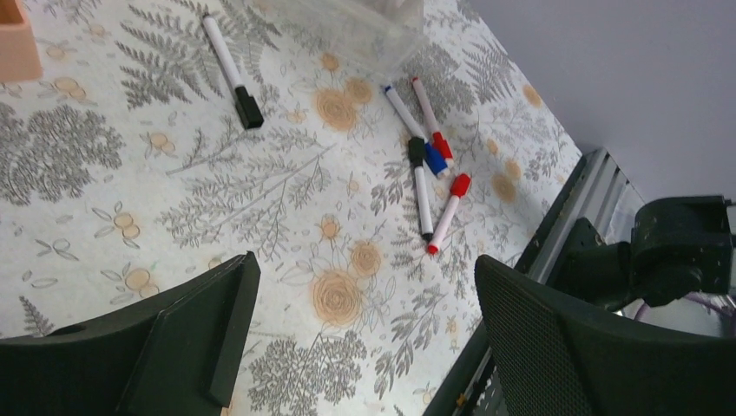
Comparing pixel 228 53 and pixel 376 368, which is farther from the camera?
pixel 228 53

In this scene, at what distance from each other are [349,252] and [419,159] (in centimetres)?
12.8

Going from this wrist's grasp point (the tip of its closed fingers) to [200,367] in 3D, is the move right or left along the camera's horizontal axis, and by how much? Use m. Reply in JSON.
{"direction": "left", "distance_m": 0.042}

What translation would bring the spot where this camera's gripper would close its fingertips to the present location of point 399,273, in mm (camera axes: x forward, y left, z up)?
(164, -27, -33)

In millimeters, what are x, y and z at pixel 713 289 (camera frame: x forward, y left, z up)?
(322, -299, -67)

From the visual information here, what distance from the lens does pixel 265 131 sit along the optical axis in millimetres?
296

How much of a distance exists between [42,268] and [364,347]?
0.647ft

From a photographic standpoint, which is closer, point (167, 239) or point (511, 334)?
point (511, 334)

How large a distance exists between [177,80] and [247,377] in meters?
0.214

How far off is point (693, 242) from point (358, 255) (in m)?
0.282

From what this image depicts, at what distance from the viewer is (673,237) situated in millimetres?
323

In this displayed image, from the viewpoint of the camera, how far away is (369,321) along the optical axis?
282 millimetres

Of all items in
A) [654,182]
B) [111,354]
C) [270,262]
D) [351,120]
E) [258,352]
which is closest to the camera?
[111,354]

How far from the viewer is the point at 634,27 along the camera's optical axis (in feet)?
1.755

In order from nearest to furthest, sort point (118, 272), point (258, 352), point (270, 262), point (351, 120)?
point (118, 272) → point (258, 352) → point (270, 262) → point (351, 120)

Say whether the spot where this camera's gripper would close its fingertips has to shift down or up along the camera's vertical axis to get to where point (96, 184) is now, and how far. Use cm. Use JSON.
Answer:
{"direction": "up", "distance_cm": 3.5}

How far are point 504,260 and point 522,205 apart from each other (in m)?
0.089

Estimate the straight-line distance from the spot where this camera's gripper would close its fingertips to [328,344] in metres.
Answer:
0.134

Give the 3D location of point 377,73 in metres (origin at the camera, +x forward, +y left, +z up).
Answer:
(0.396, -0.008, 0.148)

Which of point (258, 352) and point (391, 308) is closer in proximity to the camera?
point (258, 352)

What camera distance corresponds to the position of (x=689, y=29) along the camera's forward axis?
0.506 m

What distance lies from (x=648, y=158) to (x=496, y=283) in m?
0.656

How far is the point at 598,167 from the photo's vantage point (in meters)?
0.595

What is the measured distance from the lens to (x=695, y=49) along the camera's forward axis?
51.3 cm

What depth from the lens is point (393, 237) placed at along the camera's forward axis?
1.063 feet

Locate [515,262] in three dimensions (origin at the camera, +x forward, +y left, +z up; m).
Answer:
(0.400, -0.157, -0.054)

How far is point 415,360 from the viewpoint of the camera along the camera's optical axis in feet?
0.951
